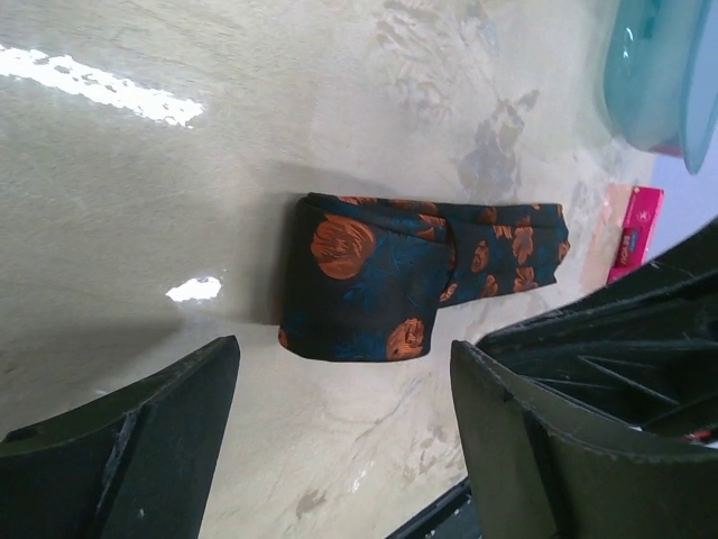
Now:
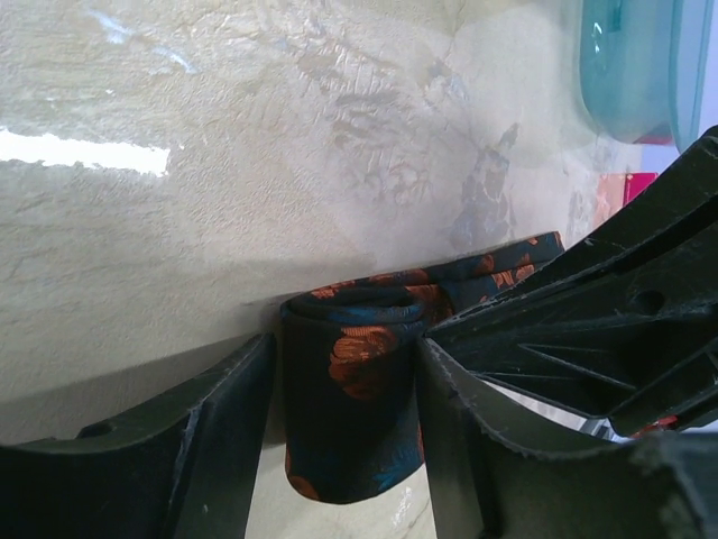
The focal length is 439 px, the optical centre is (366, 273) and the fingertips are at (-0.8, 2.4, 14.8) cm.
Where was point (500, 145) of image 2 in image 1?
[519, 105]
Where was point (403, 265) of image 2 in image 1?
[415, 180]
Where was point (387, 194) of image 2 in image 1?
[412, 104]
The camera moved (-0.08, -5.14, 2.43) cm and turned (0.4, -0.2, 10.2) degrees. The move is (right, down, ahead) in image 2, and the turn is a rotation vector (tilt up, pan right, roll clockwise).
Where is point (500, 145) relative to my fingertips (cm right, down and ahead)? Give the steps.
Match in image 1: (519, 105)
Lens distortion: small
Corrected for the turn = (519, 105) rotated by (-0.4, 0.2, -10.2) degrees = (488, 84)
Disparity in y = 84 - 145 = -61 px
Pixels from centre = 84 - 273 = -189 px
Depth = (focal length × move down - pixels from centre × move ahead) / disparity = (439 × (-5.14) - (-189) × 2.43) / (-61) = (-2256.46 - (-459.27)) / (-61) = -1797.19 / (-61) = 29.5 cm
Right of the camera = (x - centre x) × depth / focal length = (500 - 366) × 29.5 / 439 = 9.0 cm
Down from the camera = (y - centre y) × depth / focal length = (145 - 273) × 29.5 / 439 = -8.6 cm
Offset = (right, down, depth) - fingertips = (9.0, -8.6, 29.5) - (-0.8, 2.4, 14.8) = (9.8, -11.0, 14.7) cm
Would closing now pinch that exact spot? no
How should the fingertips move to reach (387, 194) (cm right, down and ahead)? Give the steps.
Match in image 1: (412, 104)
Lens distortion: small
Corrected for the turn = (412, 104) rotated by (-0.4, 0.2, -10.2) degrees = (383, 102)
Disparity in y = 102 - 194 = -92 px
Pixels from centre = 102 - 273 = -171 px
Depth = (focal length × move down - pixels from centre × move ahead) / disparity = (439 × (-5.14) - (-171) × 2.43) / (-92) = (-2256.46 - (-415.53)) / (-92) = -1840.93 / (-92) = 20.0 cm
Right of the camera = (x - centre x) × depth / focal length = (387 - 366) × 20.0 / 439 = 1.0 cm
Down from the camera = (y - centre y) × depth / focal length = (194 - 273) × 20.0 / 439 = -3.6 cm
Offset = (right, down, depth) - fingertips = (1.0, -3.6, 20.0) - (-0.8, 2.4, 14.8) = (1.8, -6.0, 5.2) cm
Would closing now pinch that exact spot? no
